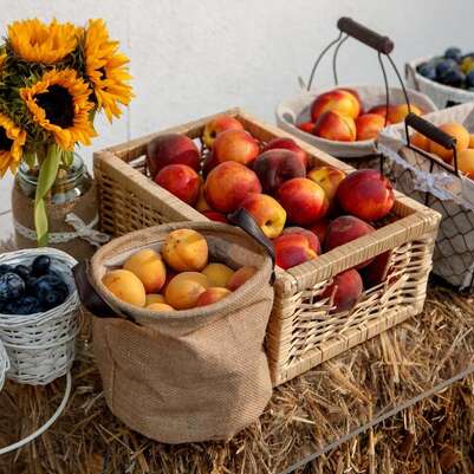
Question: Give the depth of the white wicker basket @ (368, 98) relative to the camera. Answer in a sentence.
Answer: From the lens, the white wicker basket @ (368, 98) is about 1.93 m away.

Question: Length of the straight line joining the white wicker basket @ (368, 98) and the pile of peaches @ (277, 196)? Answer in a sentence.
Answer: The real-world distance between the white wicker basket @ (368, 98) and the pile of peaches @ (277, 196) is approximately 0.45 m.

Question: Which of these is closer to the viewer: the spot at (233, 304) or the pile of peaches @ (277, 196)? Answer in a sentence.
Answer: Looking at the spot at (233, 304) and the pile of peaches @ (277, 196), what sits nearer the lens is the spot at (233, 304).

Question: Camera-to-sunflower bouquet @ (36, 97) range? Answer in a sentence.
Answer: The distance from the camera to the sunflower bouquet @ (36, 97) is 1.43 m.

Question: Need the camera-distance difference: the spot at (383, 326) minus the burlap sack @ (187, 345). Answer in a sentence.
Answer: Along the optical axis, the spot at (383, 326) is offset behind the burlap sack @ (187, 345) by 0.27 m.

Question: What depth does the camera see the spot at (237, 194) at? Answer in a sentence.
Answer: Relative to the camera, the spot at (237, 194) sits at a depth of 1.55 m.

